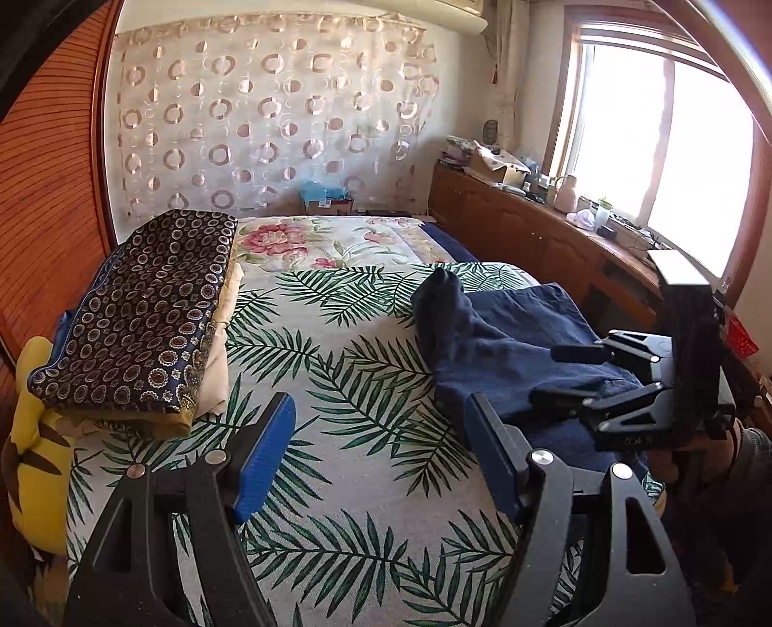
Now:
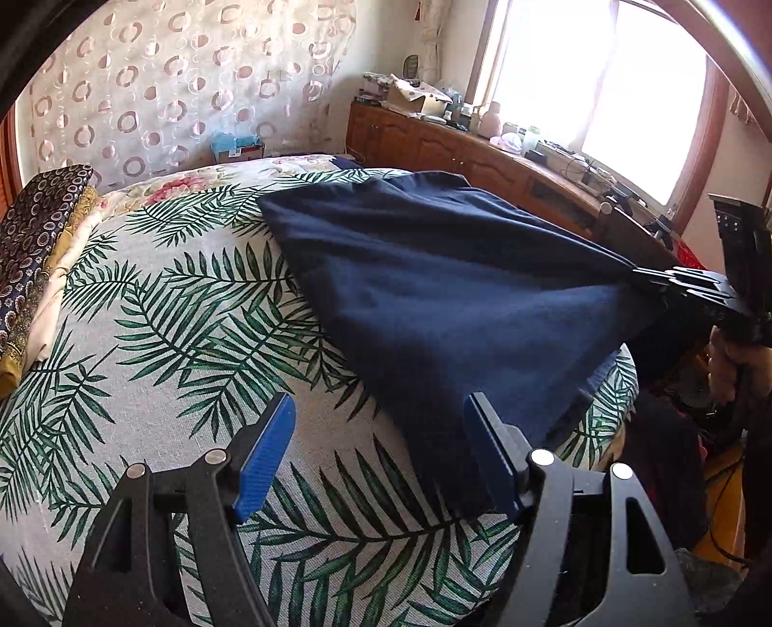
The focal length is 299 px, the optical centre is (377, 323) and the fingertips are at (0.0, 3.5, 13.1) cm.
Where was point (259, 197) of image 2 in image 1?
[409, 288]
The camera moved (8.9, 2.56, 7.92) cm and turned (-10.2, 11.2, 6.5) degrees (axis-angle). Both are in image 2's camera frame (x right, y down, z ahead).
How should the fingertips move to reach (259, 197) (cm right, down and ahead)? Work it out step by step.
Same point in image 1: (409, 288)
Lens distortion: too large to triangulate
Estimated depth ≈ 27.6 cm
Right of the camera ≈ -12.4 cm
Down from the camera ≈ -13.2 cm
From the fingertips = (right, down, depth) − fingertips = (-12.4, -13.2, 27.6) − (0.0, 3.5, 13.1) = (-12.4, -16.7, 14.5) cm
Would the fingertips close on that exact spot? no
